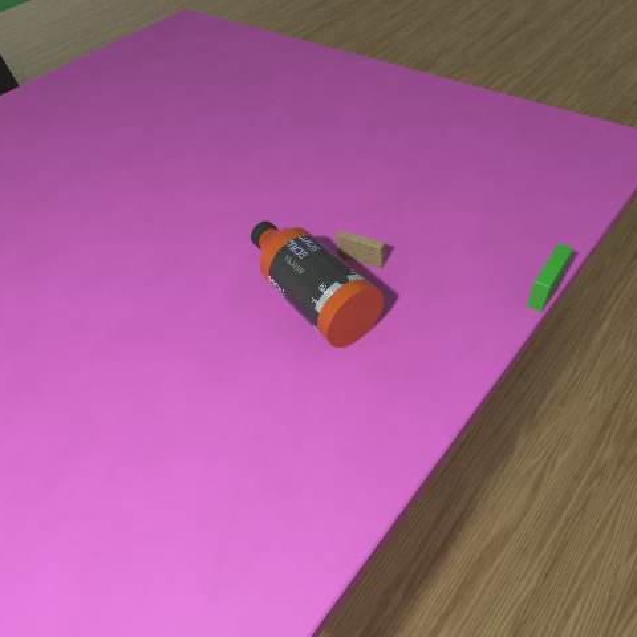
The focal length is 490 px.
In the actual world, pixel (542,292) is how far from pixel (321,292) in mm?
Around 204 millimetres.
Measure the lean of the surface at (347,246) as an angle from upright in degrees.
Around 1°.
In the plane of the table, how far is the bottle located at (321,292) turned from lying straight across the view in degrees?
Around 53°.
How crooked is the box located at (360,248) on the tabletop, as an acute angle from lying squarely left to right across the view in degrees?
Around 30°.
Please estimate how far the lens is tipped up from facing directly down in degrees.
Around 39°.
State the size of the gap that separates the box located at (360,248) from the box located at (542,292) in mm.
Around 150 millimetres.
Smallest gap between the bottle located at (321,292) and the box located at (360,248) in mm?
Around 24 millimetres.
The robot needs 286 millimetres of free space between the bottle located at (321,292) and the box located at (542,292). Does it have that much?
No.
